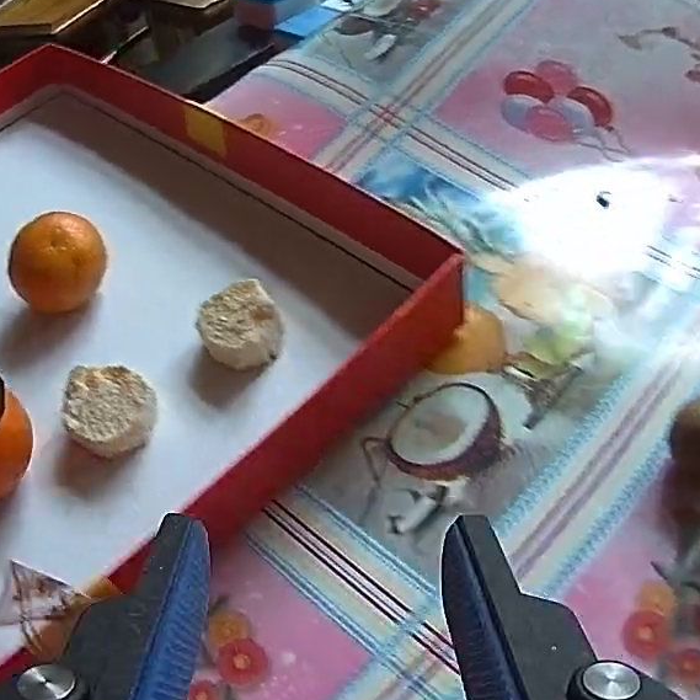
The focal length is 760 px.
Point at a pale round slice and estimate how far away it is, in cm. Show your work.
Position in the image: (106, 404)
Endpoints: (109, 365), (109, 457)
Span in pixels = 457 − 365 = 92 px
Real span ≈ 2.6 cm
Depth = focal length × real span ÷ span in pixels = 760 × 2.6 ÷ 92 = 21.5 cm
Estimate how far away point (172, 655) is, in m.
0.091
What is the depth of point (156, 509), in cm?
19.8
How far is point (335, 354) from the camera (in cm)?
22.3
